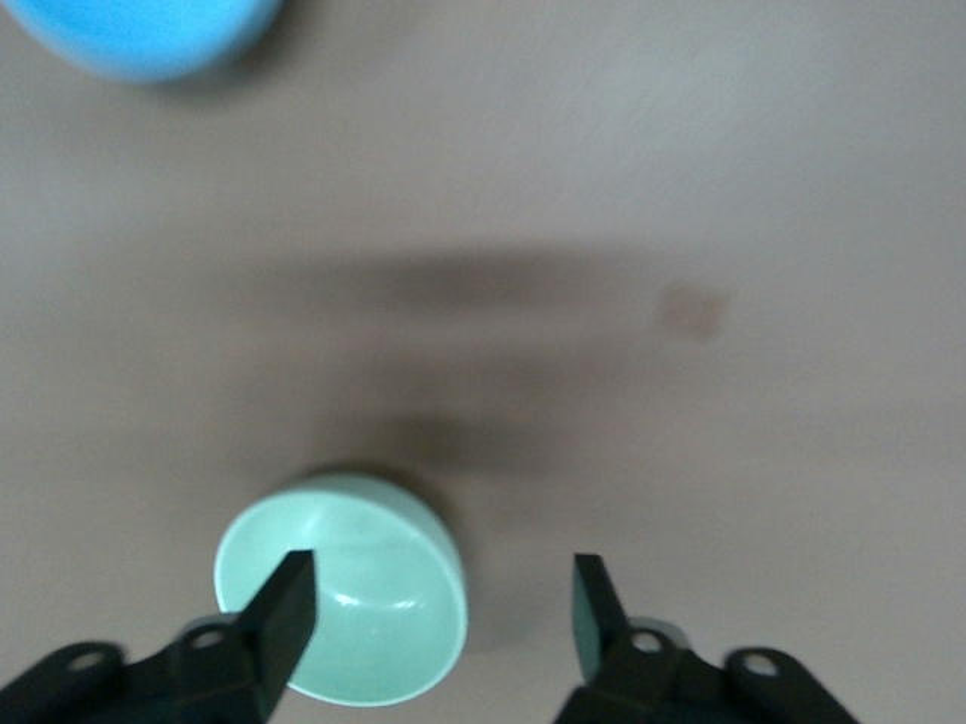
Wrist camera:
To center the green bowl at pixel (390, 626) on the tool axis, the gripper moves 42 millimeters left and 105 millimeters down.
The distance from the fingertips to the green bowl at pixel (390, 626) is 189 millimeters.
